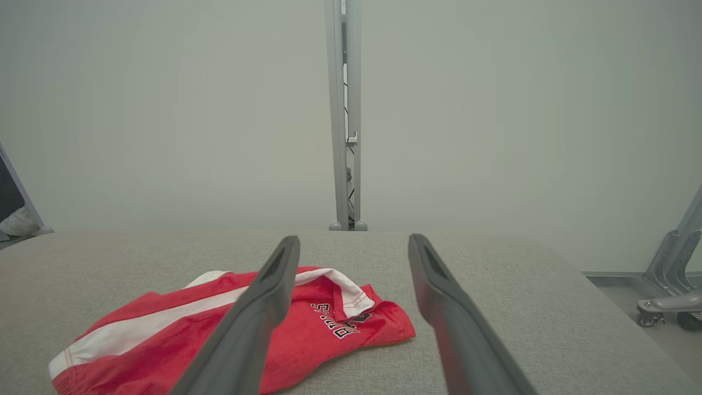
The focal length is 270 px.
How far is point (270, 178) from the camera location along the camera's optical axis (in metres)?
0.762

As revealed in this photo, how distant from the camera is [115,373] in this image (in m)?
0.195

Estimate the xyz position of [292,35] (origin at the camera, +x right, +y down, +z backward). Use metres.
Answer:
(-0.133, -0.419, -0.610)

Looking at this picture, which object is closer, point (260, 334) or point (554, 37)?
point (260, 334)

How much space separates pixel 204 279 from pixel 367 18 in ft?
2.045

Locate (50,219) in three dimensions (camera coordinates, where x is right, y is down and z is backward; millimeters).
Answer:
(-975, -3, -836)

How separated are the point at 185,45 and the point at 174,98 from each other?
5.03 inches

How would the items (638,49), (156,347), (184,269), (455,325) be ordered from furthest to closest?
(638,49)
(184,269)
(156,347)
(455,325)

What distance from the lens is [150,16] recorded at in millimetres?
595

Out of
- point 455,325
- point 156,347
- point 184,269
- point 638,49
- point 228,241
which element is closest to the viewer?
point 455,325

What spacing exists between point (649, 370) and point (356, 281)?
31.8 cm

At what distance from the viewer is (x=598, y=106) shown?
63.7cm

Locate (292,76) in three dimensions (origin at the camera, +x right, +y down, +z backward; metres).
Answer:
(-0.141, -0.344, -0.647)

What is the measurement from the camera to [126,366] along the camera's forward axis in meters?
0.201

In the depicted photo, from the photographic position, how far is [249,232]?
1.718 feet

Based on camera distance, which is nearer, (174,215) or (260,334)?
(260,334)

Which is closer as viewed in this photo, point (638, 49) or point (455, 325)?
point (455, 325)

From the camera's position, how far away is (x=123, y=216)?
0.825 metres

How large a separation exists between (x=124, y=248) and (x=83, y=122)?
511 millimetres

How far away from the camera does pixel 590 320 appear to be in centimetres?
31.2

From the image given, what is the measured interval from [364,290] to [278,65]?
0.580 meters

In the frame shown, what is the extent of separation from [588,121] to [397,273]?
0.673 meters

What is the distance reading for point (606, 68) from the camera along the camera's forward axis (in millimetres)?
600
